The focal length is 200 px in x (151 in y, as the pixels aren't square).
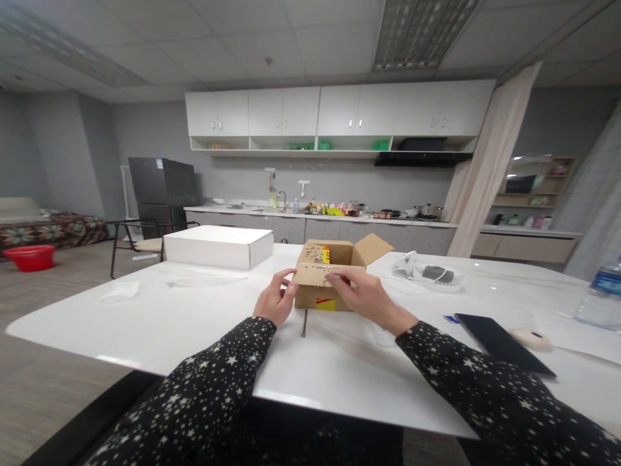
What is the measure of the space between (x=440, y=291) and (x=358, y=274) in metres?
0.49

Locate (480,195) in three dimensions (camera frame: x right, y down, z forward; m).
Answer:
(1.652, -0.486, 2.002)

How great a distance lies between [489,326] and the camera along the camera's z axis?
0.45 metres

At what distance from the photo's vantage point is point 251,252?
2.344 feet

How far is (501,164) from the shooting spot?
1.78 metres

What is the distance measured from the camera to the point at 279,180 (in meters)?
2.89

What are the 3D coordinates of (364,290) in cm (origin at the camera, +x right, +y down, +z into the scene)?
(8.0, 11.4, 30.0)

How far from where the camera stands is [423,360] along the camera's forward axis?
26.4cm

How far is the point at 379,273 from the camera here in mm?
738

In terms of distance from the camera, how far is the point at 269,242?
2.882ft

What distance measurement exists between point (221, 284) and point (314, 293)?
11.66 inches

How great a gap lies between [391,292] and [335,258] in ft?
0.70

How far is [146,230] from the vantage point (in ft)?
9.13

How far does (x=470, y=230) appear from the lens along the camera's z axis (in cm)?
205.7

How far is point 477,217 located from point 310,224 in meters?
1.70

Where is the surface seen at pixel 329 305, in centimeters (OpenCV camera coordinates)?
(4.5, 22.9, 47.6)

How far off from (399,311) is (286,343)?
220 millimetres
